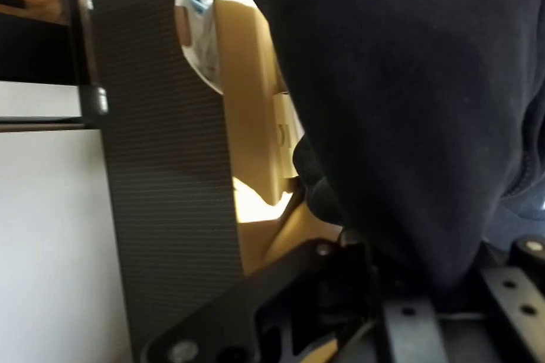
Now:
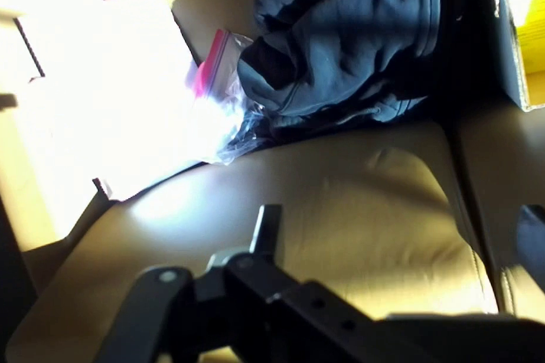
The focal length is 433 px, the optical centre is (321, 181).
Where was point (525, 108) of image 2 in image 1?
out of view
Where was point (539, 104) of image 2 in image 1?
out of view
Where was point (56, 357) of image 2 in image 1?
hidden
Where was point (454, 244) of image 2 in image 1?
out of view
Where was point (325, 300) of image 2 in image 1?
on the gripper
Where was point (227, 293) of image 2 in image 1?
on the gripper
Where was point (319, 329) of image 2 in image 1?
on the gripper
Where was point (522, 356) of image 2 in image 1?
on the gripper
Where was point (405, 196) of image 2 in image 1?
out of view
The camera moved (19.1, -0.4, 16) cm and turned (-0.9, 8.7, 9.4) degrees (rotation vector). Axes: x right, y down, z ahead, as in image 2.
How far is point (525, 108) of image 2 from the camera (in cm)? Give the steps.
Same point in image 1: out of view, so can't triangulate
Depth: about 50.7 cm
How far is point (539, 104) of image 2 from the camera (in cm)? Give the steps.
Same point in image 1: out of view, so can't triangulate
Depth: about 51.1 cm
